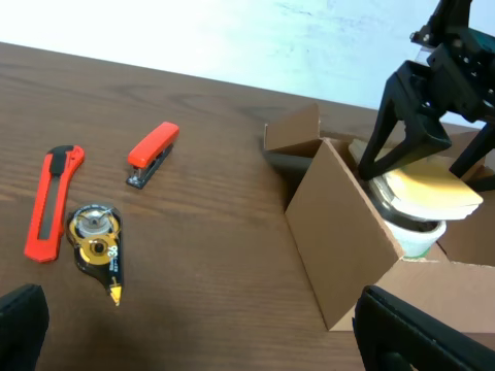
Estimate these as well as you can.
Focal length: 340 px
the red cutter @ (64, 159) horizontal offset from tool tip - left 13.7 cm
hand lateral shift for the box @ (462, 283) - right 19.0 cm
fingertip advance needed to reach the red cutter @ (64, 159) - 24.8 cm
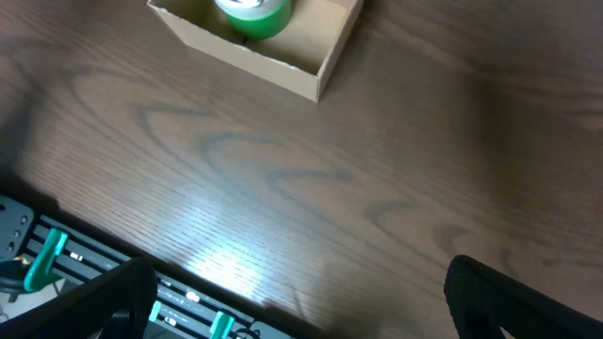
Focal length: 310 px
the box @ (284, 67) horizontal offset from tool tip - left 1.6 cm
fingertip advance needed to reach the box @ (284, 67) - 24.7 cm
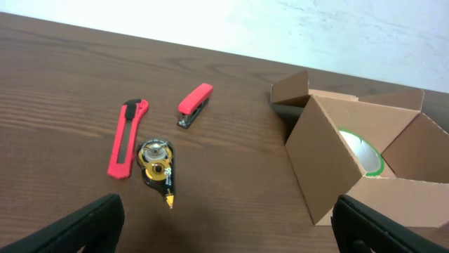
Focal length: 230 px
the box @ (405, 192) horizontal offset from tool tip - right 19.0 cm
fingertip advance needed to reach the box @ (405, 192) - 11.2 cm
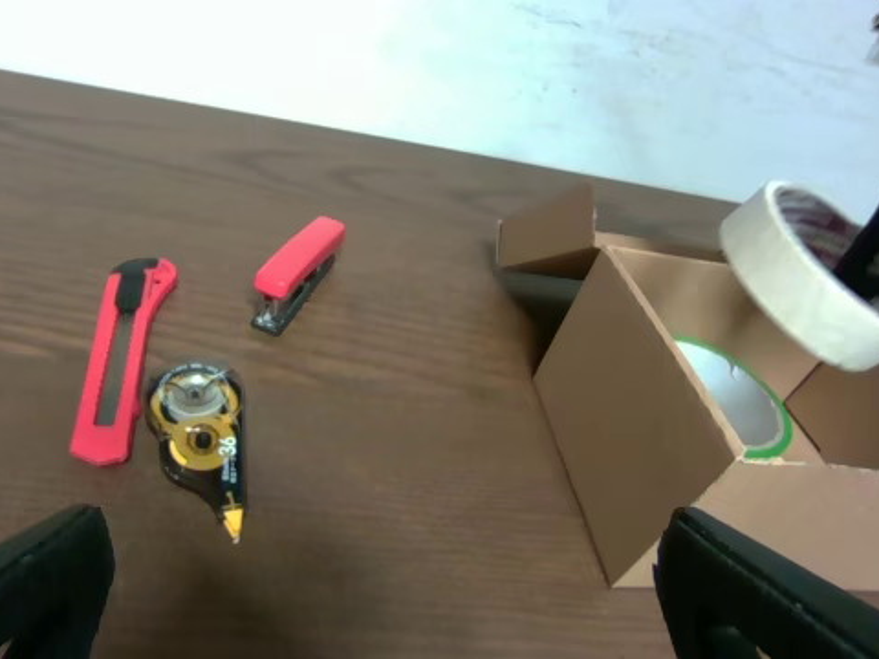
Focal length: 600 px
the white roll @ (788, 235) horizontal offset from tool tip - right 16.7 cm
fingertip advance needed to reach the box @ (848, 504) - 11.3 cm
